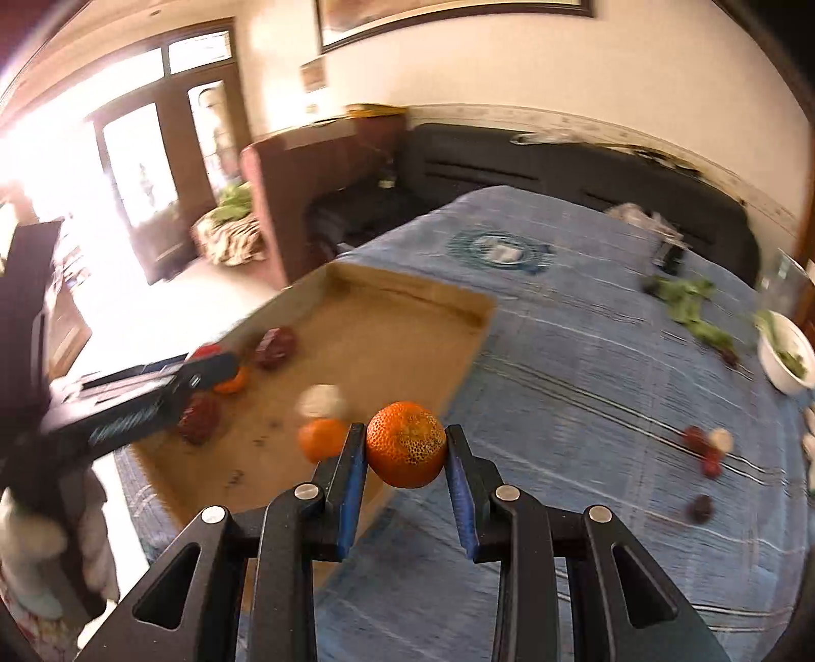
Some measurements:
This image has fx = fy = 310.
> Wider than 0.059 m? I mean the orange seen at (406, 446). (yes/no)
no
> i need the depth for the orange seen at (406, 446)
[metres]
~0.102 m
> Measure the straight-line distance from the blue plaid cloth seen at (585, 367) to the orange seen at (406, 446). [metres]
~0.232 m
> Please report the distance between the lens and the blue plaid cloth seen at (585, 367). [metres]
~0.258 m
